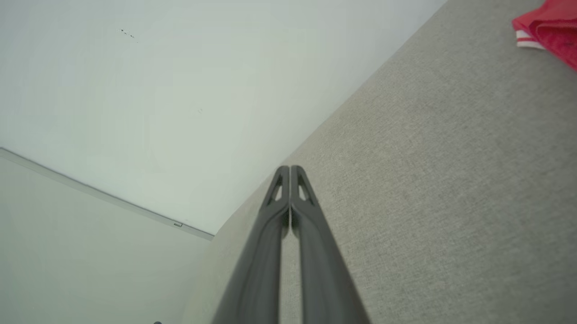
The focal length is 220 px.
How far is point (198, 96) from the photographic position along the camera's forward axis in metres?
0.667

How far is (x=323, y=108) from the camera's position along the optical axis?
2.154ft

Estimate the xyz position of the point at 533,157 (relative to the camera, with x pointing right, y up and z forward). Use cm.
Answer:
(17.2, 0.0, 14.4)

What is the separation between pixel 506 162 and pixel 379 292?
145mm

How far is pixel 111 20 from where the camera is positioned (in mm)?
556

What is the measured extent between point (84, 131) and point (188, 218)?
1.782ft

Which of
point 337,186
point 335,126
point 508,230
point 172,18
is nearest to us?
point 508,230

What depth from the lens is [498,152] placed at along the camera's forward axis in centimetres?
16.4

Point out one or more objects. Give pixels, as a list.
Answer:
- garment (550, 27)

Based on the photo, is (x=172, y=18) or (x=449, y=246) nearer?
(x=449, y=246)

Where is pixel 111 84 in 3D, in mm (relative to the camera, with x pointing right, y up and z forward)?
(-545, 229, 663)

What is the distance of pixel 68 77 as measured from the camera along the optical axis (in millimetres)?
657

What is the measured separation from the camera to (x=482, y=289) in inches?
5.37

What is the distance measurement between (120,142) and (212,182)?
36.2cm

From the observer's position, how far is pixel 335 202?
0.954 feet

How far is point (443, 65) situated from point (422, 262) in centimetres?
22.8

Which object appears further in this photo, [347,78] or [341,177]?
[347,78]

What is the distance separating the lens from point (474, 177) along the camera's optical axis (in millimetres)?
170
